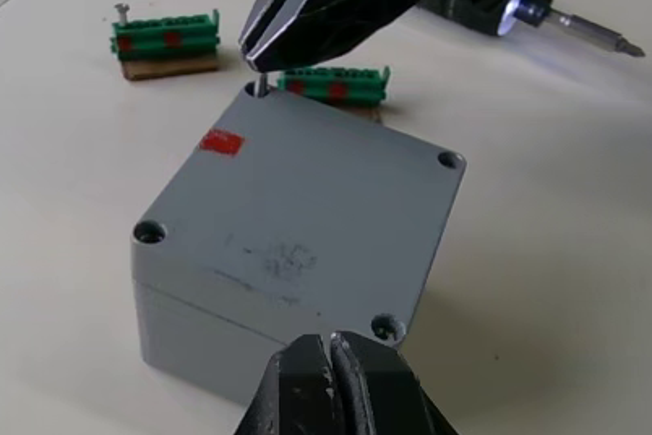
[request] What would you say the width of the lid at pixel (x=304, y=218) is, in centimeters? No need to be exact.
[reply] 7 cm
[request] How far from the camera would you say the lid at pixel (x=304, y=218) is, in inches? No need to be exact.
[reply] 7 in
